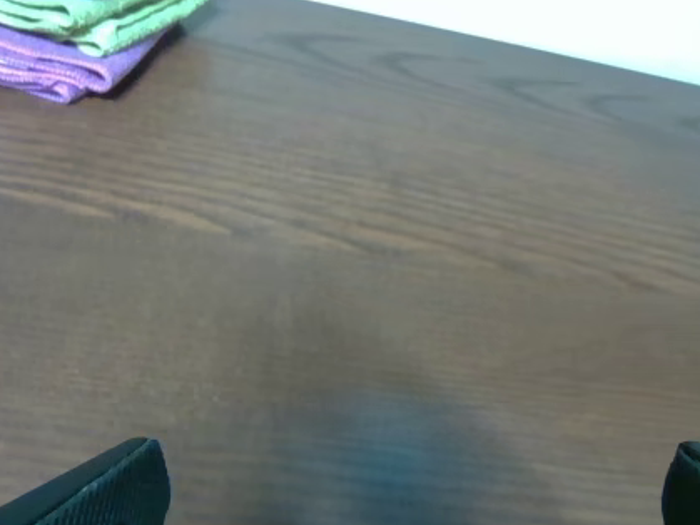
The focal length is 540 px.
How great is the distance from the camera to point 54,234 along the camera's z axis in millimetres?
301

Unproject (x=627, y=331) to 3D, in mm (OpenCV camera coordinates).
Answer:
(166, 41, 307)

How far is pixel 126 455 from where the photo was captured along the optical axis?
8.8 cm

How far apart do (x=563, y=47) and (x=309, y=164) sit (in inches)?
15.23

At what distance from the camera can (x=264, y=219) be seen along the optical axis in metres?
0.33

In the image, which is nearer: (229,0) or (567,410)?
(567,410)

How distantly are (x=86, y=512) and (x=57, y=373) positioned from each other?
0.19m

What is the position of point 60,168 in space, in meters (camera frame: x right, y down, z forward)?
(-0.167, -0.055, 0.338)

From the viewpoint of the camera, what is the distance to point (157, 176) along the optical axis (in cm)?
34.6

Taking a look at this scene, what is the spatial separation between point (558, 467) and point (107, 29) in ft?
1.26

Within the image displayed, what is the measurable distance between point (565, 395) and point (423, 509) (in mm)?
100

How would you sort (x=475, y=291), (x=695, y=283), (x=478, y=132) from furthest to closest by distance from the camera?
1. (x=478, y=132)
2. (x=695, y=283)
3. (x=475, y=291)

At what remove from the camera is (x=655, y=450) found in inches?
9.95

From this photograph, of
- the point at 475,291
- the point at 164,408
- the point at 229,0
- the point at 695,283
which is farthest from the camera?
the point at 229,0

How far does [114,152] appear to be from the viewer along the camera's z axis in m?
0.35

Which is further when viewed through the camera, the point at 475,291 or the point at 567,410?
the point at 475,291

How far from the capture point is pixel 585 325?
306mm

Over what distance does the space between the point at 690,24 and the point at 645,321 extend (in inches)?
17.15

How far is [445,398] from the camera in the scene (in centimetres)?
26.1

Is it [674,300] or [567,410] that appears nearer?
[567,410]

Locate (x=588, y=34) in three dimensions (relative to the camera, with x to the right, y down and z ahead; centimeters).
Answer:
(26.6, -25.4, 58.0)

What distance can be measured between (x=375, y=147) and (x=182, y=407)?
234 millimetres

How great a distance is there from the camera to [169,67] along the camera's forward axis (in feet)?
1.42
